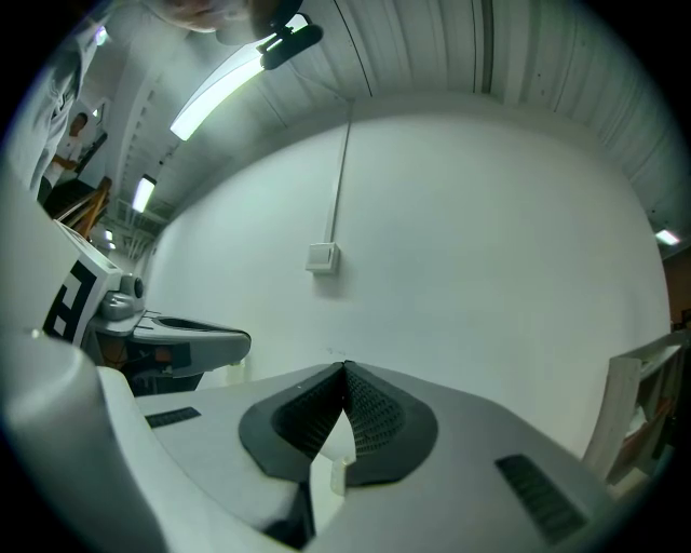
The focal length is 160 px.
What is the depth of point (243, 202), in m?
0.829
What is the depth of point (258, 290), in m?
0.582
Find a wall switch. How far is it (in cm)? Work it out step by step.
Pixel: (320, 256)
Edges: (322, 243), (322, 273)
Size in the image = 273 − 243 = 30 px
True size ≈ 9.0 cm
Distance from the camera = focal length × true size / size in the image = 160 × 9.0 / 30 = 48.0 cm
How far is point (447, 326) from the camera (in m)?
0.349
